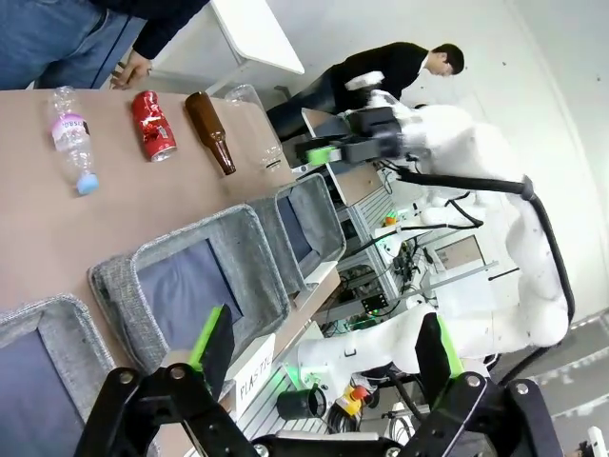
- the depth at the point at (x=521, y=55)?
- 278.9cm
- Depth estimate for the point at (x=64, y=355), please.
- 32.5cm
- How far is the point at (x=214, y=284) from where the picture was taken?
- 60.9cm
- I want the one farther from the camera, the point at (x=152, y=125) or the point at (x=429, y=337).
- The point at (x=152, y=125)
- I want to know how far the point at (x=152, y=125) is from the point at (x=597, y=148).
- 389.6cm
- Depth estimate for the point at (x=208, y=274), please.
- 60.7cm
